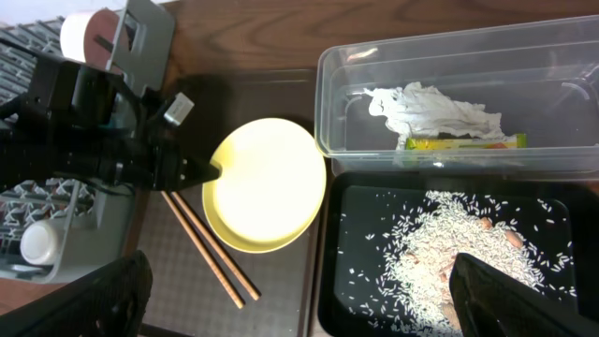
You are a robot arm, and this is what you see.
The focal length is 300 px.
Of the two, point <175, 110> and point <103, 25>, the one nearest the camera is point <175, 110>.
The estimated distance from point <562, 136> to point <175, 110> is 18.4 in.
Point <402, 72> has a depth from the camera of 15.4 in.
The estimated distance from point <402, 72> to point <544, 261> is 10.5 in.
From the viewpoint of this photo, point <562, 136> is 13.7 in away.
